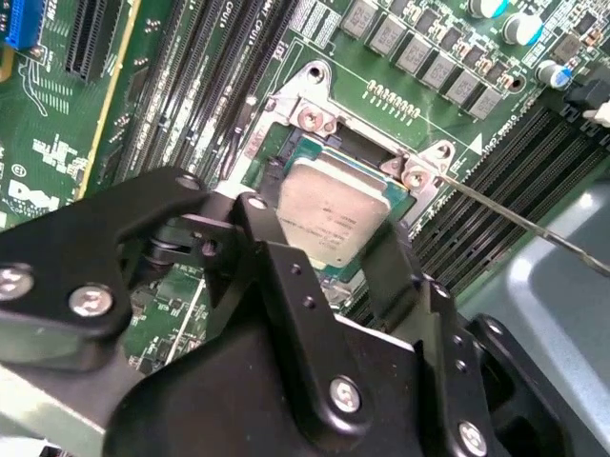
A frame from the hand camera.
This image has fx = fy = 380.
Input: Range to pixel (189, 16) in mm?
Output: 116 millimetres
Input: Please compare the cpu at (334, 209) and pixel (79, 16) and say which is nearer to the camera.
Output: pixel (79, 16)
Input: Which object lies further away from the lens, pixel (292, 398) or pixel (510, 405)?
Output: pixel (510, 405)
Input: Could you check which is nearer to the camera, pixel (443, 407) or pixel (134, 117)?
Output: pixel (443, 407)
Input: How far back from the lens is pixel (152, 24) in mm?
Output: 104 millimetres
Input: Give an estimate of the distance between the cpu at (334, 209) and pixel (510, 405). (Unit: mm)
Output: 84 millimetres
